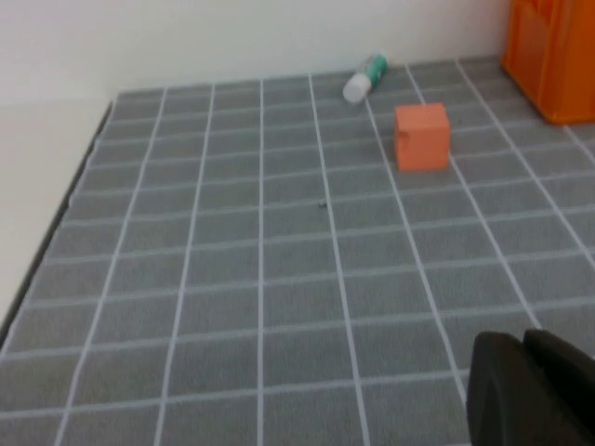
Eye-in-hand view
Estimate how far point (361, 360) lies from point (178, 139) in the physical scene.
[A] 53.9 cm
[B] 12.9 cm
[C] 26.3 cm
C
Camera distance of point (17, 193)?
[A] 41.4 cm
[B] 199.6 cm
[C] 118.1 cm
[D] 69.9 cm
A
Is point (302, 325) nearer to the camera than point (178, 139), or the other way round?
[A] point (302, 325)
[B] point (178, 139)
A
Could you work out the distance between point (372, 48) and point (302, 325)?
[A] 66.8 cm
[B] 33.1 cm
B
In this photo, does point (361, 360) lie less than 10 cm from the point the shot was taken from?
[A] No
[B] Yes
A
I want to know how far point (17, 193) is from point (244, 134).
[A] 8.9 cm
[B] 4.5 cm
[C] 34.4 cm
[D] 17.5 cm
D
Hey, which is nearer the camera, point (372, 48) or point (244, 134)?
[A] point (244, 134)
[B] point (372, 48)
A
